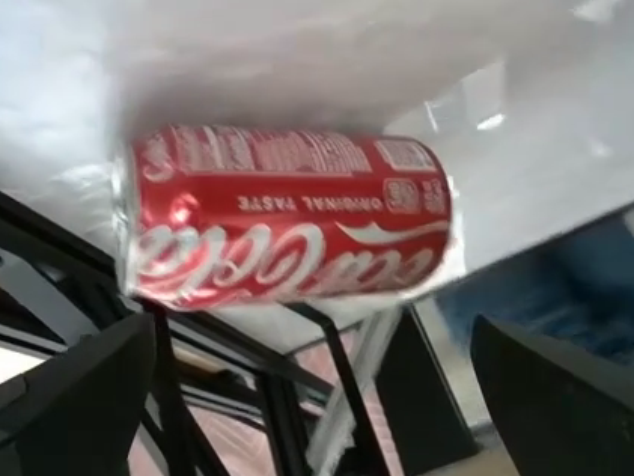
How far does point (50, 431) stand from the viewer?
2.45 inches

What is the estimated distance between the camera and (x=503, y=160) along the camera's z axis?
279mm

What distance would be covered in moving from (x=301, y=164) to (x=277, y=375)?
27.0 centimetres

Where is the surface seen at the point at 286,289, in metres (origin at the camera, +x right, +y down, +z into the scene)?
(-0.011, 0.019, 0.173)

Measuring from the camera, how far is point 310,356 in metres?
0.431

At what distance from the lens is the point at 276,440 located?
0.370 meters

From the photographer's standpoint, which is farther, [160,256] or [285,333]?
[285,333]

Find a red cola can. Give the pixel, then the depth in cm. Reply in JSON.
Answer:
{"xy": [291, 237], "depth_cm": 16.3}

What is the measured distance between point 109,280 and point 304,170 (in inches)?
4.72

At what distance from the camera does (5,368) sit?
28.8 centimetres

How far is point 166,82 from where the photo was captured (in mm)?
167

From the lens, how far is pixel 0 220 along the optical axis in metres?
0.175

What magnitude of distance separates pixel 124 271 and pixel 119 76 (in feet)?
0.217

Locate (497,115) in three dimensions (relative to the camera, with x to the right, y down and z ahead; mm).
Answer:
(86, -59, 245)

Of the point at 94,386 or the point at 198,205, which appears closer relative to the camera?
the point at 94,386

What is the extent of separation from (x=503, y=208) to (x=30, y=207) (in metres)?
0.274

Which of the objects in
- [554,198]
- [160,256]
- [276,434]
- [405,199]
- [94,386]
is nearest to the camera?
[94,386]

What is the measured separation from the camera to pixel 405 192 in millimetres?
185
